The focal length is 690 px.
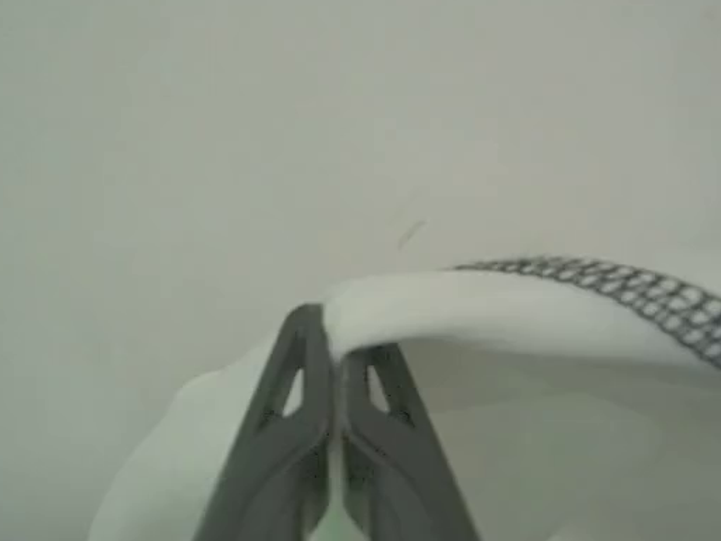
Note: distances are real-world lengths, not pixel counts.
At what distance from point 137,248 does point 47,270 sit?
0.113 feet

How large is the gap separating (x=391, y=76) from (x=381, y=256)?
7.0cm

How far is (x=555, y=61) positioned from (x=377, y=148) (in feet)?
0.216

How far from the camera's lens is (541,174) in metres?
0.247

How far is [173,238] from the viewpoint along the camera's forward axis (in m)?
0.249

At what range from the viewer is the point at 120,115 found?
0.728ft

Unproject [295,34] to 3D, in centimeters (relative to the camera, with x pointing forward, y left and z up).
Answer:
(21.2, 2.0, 7.4)

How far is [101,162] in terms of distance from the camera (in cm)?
23.0

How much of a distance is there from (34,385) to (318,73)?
17.2 cm

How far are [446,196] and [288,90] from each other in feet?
0.225

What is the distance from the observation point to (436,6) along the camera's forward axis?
0.211m

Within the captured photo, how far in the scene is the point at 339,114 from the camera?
0.228 m

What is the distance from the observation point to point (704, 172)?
0.829ft

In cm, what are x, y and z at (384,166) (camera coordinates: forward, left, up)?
(24.1, -0.8, 3.6)

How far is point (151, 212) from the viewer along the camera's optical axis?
0.242 m

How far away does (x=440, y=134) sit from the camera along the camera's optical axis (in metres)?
0.236

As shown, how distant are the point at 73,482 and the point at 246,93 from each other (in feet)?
0.652

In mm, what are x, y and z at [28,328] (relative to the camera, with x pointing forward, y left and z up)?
(265, 127, -22)
